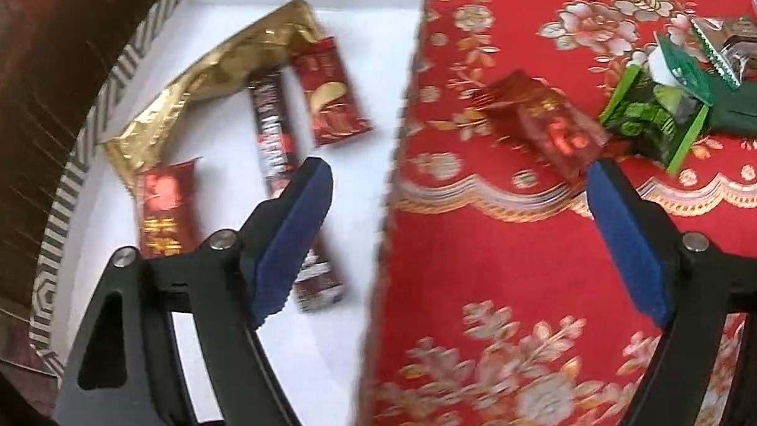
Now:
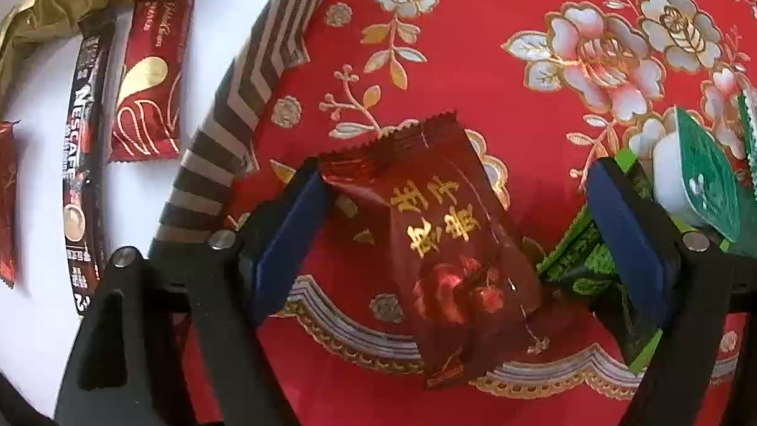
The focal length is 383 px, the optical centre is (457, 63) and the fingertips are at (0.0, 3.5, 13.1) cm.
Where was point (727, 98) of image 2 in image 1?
[686, 30]
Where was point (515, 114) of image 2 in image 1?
[556, 65]
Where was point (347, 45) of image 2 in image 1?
[451, 53]
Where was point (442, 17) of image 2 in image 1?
[499, 27]
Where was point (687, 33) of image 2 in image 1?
[645, 1]
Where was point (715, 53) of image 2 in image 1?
[669, 7]
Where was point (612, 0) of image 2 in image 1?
out of view
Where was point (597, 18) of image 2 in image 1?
[586, 7]
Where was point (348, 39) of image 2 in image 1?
[450, 50]
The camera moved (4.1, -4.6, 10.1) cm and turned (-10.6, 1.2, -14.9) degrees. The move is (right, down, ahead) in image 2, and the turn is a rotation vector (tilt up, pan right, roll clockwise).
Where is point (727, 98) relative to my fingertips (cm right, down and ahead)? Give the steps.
Match in image 1: (686, 30)
Lens distortion: significant, but it mostly cancels in the depth
Corrected for the turn = (686, 30) rotated by (10.6, -1.2, 14.9) degrees = (689, 19)
Shift in y = 19 - 98 = -79 px
Pixels from centre = 19 - 63 = -44 px
Depth = (focal length · move down - pixels from centre · move ahead) / shift = (383 · (-4.6) - (-44) · 10.1) / (-79) = (-1761.8 - (-444.4)) / (-79) = -1317.4 / (-79) = 16.7 cm
Right of the camera ≈ 14.4 cm
Down from the camera ≈ 1.9 cm
From the fingertips = (right, down, depth) - fingertips = (14.4, 1.9, 16.7) - (0.0, 3.5, 13.1) = (14.4, -1.6, 3.6) cm
Between the fingers? no
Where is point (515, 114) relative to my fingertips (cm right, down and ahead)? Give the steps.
Match in image 1: (556, 65)
Lens distortion: small
Corrected for the turn = (556, 65) rotated by (10.6, -1.2, 14.9) degrees = (554, 19)
Shift in y = 19 - 114 = -95 px
Pixels from centre = 19 - 63 = -44 px
Depth = (focal length · move down - pixels from centre · move ahead) / shift = (383 · (-4.6) - (-44) · 10.1) / (-95) = (-1761.8 - (-444.4)) / (-95) = -1317.4 / (-95) = 13.9 cm
Right of the camera = (x - centre x) · depth / focal length = (515 - 457) · 13.9 / 383 = 2.1 cm
Down from the camera = (y - centre y) · depth / focal length = (114 - 63) · 13.9 / 383 = 1.9 cm
From the fingertips = (right, down, depth) - fingertips = (2.1, 1.9, 13.9) - (0.0, 3.5, 13.1) = (2.1, -1.6, 0.8) cm
Between the fingers? maybe
